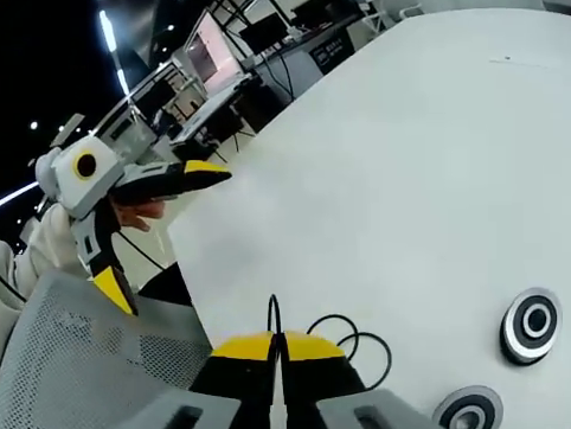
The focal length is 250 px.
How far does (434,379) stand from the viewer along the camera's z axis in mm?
105

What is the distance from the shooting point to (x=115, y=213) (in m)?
0.243

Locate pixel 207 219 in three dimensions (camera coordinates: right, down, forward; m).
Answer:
(-0.131, 0.009, 0.412)

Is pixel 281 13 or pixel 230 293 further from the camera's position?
pixel 281 13

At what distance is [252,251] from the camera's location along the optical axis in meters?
0.286

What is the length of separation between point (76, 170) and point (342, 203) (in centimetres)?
26.9

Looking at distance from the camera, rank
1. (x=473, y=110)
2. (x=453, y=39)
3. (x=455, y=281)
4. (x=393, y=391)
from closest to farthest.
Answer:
(x=393, y=391)
(x=455, y=281)
(x=473, y=110)
(x=453, y=39)

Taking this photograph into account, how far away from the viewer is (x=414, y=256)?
0.562ft

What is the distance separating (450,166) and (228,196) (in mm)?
345

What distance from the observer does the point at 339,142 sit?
13.33 inches

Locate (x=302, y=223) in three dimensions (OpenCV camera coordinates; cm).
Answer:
(1.9, 1.0, 27.1)

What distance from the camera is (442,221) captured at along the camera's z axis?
0.174 m

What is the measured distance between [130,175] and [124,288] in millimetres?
133

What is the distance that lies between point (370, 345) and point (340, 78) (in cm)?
57.3

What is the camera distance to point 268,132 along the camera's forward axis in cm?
54.1

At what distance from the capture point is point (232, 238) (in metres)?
0.329

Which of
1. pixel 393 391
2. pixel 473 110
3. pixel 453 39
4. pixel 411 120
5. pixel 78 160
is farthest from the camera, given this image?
pixel 453 39

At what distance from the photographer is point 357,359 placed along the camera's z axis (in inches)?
5.66

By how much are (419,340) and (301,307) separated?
101 millimetres

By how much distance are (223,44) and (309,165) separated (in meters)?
0.491

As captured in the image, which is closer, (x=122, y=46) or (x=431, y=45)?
(x=431, y=45)

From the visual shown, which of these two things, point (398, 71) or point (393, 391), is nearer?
point (393, 391)

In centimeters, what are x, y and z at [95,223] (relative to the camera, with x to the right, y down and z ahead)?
(-18.4, 0.9, 19.2)
